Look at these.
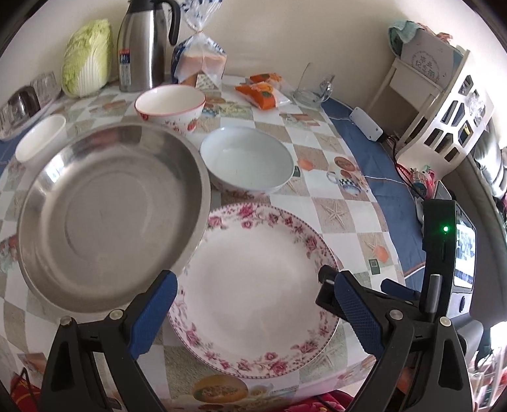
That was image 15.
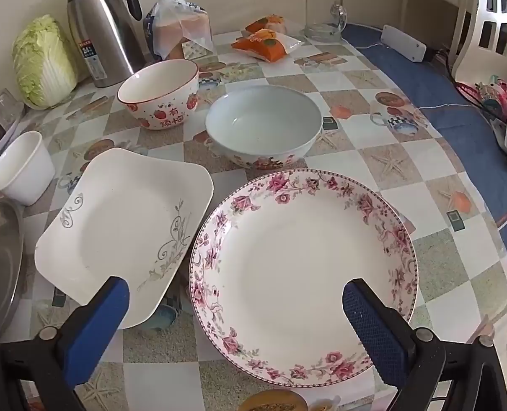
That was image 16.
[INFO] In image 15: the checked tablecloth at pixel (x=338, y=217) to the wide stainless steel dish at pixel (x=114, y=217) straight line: 295 millimetres
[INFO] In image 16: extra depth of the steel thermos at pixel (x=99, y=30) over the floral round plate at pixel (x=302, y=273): 130 millimetres
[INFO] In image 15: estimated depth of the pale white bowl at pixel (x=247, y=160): 278 millimetres
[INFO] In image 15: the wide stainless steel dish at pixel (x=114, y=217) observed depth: 176 millimetres
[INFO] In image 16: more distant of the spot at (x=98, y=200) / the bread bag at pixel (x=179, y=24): The bread bag at pixel (x=179, y=24)
